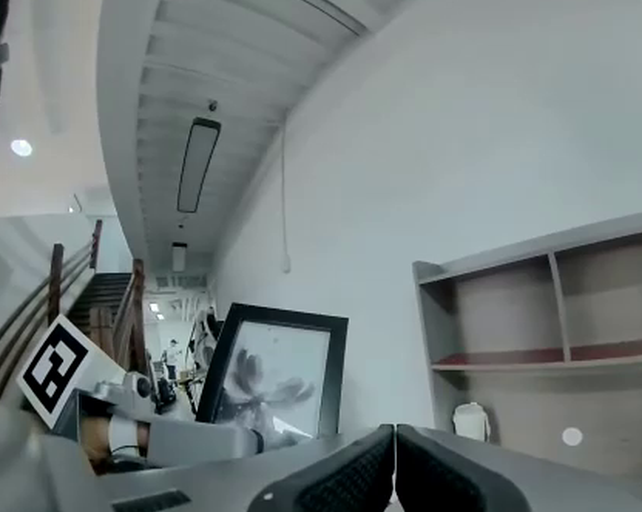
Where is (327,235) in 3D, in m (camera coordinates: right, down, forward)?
(0.032, -0.100, 1.150)

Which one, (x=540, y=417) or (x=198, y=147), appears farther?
(x=198, y=147)

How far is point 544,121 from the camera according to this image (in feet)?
1.321

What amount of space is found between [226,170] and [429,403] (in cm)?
272.1

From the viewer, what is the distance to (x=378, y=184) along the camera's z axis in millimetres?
891

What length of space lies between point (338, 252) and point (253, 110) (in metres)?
1.553

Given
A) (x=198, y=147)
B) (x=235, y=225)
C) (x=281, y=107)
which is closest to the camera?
(x=198, y=147)

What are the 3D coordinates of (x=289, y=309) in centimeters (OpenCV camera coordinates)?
(-20.2, 32.2, 145.5)

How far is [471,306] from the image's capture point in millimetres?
515

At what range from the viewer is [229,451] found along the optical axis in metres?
0.122

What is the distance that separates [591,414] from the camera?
7.81 inches

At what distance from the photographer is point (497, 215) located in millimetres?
491

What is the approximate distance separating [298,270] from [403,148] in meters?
0.852

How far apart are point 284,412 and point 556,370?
0.572 metres

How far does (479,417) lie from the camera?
388 mm

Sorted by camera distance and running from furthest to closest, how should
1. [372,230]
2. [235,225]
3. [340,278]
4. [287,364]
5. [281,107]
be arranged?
[235,225] → [281,107] → [340,278] → [372,230] → [287,364]

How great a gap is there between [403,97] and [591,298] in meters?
0.940

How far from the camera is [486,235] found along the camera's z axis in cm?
50.9

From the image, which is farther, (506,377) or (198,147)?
(198,147)

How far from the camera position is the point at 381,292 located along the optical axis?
808 millimetres

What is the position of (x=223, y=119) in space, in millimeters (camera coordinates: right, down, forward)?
(-841, -1127, 1914)

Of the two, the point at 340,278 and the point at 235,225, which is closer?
the point at 340,278

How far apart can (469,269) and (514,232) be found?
178mm
